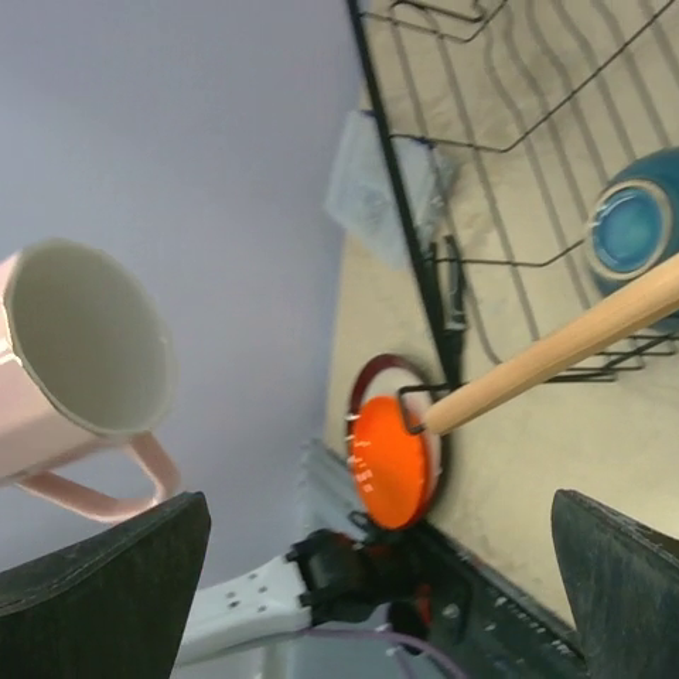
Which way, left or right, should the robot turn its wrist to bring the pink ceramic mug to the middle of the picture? Left.
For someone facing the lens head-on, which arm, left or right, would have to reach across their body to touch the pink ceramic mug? Left.
